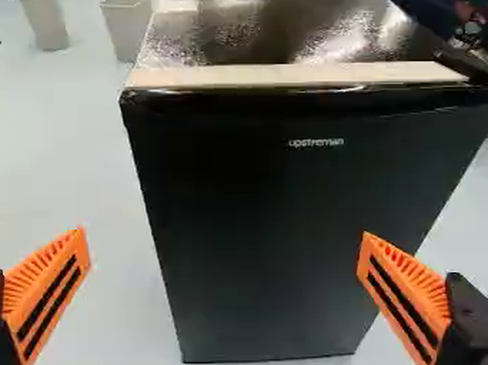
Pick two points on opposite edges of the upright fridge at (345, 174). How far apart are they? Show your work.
True size ≈ 45.1 cm
Edge pixels: (140, 183), (467, 169)
Apparent size = √((467 - 140)² + (183 - 169)²) = 327 px
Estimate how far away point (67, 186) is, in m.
1.379
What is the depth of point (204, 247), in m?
0.556
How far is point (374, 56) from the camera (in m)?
0.479
